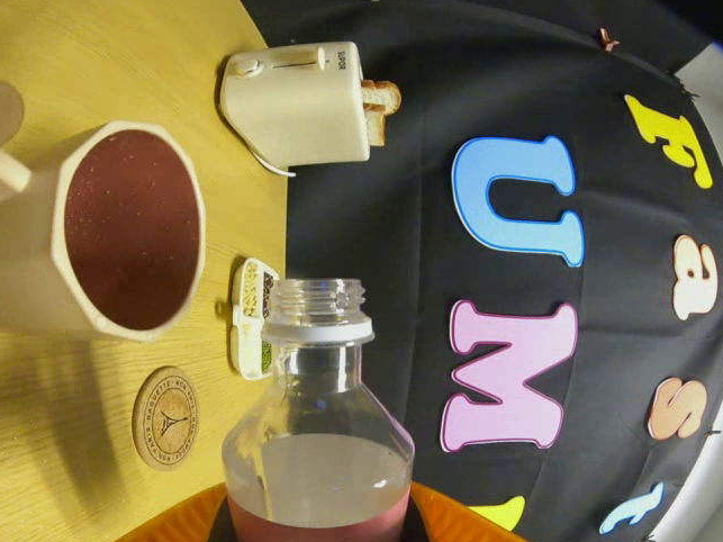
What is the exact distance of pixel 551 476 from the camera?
0.642 meters

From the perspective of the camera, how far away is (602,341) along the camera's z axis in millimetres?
661

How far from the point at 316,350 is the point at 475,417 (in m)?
0.674

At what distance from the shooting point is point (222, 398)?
28.8cm

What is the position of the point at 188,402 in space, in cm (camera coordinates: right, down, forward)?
(-12.9, 10.8, 23.5)

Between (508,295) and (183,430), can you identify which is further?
(508,295)

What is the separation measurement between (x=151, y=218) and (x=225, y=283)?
9.16 inches

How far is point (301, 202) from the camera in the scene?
69.2 centimetres

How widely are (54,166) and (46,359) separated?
13.6 centimetres

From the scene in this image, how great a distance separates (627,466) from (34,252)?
3.710 ft

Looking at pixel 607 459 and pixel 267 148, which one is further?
pixel 607 459

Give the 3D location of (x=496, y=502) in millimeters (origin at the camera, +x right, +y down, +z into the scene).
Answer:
(330, 578, 641)

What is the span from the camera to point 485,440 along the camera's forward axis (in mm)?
649

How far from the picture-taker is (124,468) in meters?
0.156

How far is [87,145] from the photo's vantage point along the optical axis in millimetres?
71

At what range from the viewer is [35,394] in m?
0.119

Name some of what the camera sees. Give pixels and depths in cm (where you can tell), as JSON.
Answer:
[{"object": "round coaster", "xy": [165, 417], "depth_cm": 20.6}, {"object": "filled cup", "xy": [81, 237]}, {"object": "uncapped juice bottle", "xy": [318, 457], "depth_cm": 8.6}]

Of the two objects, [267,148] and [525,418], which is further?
[525,418]
